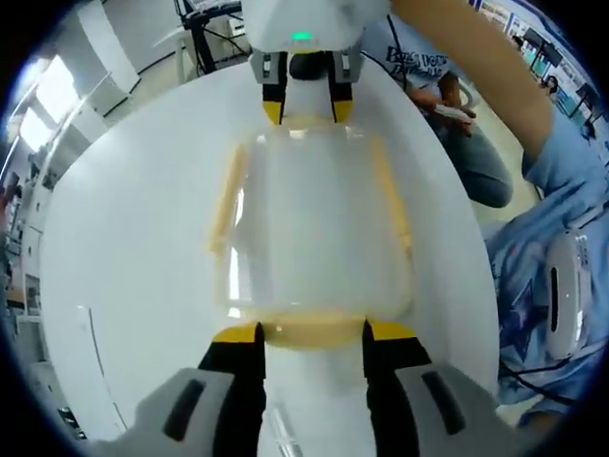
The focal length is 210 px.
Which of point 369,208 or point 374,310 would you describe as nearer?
point 374,310

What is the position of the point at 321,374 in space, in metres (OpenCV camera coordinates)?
(0.014, 0.123, 0.140)

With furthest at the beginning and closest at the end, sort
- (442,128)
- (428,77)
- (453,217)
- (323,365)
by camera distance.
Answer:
(442,128) > (428,77) > (453,217) > (323,365)

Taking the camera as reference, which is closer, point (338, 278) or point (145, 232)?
point (338, 278)

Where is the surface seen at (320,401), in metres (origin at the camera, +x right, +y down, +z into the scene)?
(0.013, 0.152, 0.130)

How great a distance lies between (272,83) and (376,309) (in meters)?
0.235

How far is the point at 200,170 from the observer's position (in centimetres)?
21.2

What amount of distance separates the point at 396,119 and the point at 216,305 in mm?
299

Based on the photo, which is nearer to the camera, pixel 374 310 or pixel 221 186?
pixel 374 310

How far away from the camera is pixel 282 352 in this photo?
0.148 m

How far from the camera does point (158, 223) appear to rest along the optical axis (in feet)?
0.638

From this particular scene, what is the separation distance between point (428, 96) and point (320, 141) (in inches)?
19.57

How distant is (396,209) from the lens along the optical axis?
0.181m

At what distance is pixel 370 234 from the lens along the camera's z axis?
175 mm

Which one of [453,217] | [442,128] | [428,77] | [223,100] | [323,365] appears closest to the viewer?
[323,365]

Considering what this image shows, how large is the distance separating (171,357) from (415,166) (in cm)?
33.7

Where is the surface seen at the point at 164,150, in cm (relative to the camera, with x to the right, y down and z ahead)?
(-20.9, -11.5, 23.4)

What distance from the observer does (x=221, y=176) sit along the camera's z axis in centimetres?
20.7

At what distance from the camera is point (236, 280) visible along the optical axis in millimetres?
168

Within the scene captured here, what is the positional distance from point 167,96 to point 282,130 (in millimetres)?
334

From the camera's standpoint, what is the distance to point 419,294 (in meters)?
0.155

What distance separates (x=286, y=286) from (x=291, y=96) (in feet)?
0.820

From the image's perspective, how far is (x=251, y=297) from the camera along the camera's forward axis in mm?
163
